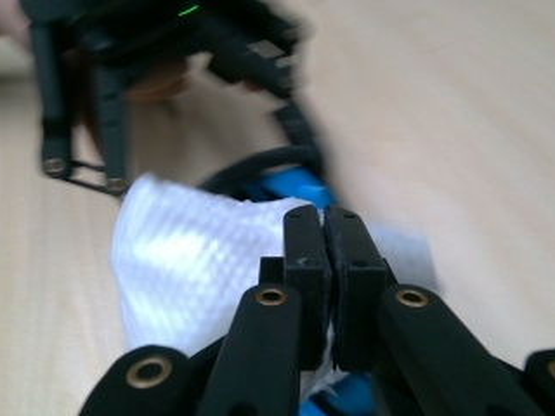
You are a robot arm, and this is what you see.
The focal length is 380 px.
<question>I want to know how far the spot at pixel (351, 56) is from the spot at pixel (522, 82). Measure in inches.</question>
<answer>4.3 inches</answer>
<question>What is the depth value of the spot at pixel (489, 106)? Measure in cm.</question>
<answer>22.2 centimetres</answer>
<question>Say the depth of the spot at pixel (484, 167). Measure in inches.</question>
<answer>7.7 inches</answer>
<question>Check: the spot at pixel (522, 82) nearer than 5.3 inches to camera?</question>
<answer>no</answer>
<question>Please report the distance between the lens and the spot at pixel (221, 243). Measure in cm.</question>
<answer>10.0 centimetres</answer>
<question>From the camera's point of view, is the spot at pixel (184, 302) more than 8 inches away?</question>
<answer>no</answer>
